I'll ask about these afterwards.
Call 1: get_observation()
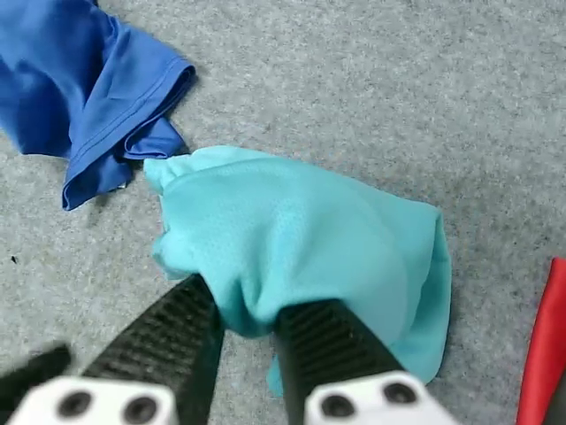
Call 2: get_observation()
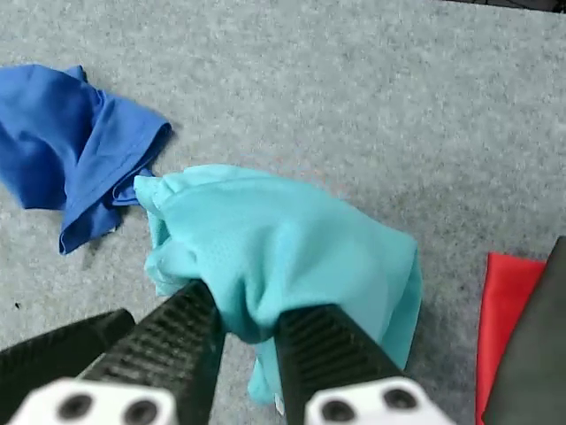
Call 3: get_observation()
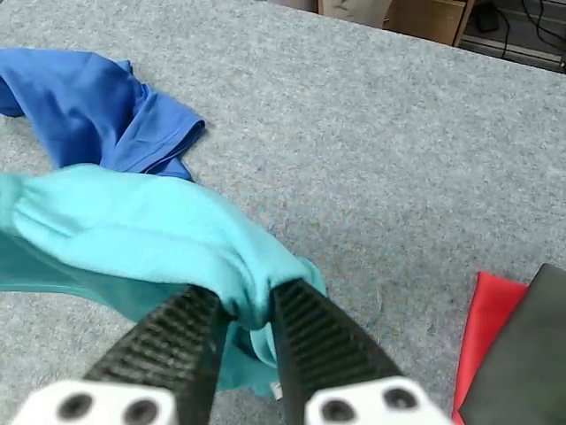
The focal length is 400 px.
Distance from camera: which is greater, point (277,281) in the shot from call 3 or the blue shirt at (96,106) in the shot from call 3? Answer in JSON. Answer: {"value": "blue shirt at (96,106) in the shot from call 3"}
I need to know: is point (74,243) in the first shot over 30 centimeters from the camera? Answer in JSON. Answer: {"value": true}
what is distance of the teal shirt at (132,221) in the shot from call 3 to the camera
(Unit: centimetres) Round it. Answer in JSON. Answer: {"value_cm": 14}
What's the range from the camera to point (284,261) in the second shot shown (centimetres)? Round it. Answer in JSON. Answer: {"value_cm": 12}
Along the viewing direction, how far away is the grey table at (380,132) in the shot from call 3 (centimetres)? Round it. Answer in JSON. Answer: {"value_cm": 39}
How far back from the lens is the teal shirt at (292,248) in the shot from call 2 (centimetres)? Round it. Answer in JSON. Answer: {"value_cm": 12}
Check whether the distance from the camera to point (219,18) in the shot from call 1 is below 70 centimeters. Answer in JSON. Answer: {"value": true}
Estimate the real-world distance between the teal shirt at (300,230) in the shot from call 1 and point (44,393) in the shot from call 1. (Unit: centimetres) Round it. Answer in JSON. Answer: {"value_cm": 8}
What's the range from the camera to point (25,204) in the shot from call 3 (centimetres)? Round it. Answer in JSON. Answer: {"value_cm": 15}
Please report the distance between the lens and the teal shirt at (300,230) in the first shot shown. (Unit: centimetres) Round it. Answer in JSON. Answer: {"value_cm": 12}
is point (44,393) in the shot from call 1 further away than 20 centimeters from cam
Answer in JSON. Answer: {"value": false}
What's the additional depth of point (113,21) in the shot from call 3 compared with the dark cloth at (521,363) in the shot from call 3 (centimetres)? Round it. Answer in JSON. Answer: {"value_cm": 24}
